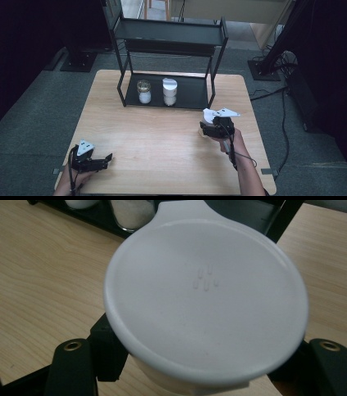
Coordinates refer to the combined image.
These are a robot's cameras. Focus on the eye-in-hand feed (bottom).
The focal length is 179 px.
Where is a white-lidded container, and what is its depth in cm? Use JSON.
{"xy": [205, 301], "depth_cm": 6.9}
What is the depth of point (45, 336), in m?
0.191
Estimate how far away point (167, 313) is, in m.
0.066
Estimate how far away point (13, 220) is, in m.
0.295
